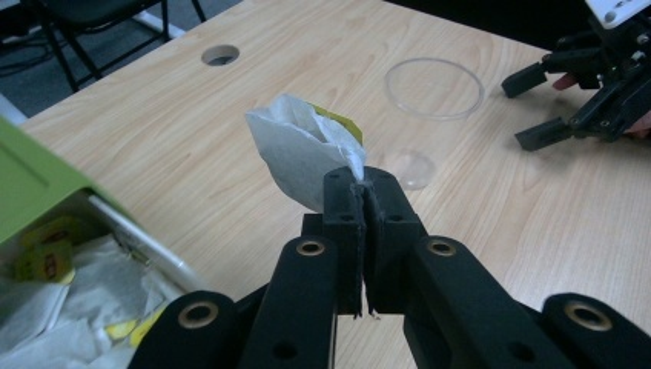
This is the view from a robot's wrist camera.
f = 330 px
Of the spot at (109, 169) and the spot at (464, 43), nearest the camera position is the spot at (109, 169).
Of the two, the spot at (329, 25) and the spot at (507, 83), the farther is the spot at (329, 25).
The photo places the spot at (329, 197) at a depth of 9.2 cm.
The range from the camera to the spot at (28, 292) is 17.7 cm.
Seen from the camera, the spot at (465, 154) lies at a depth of 32.7 cm.
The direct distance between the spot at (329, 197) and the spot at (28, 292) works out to 18.9 cm.
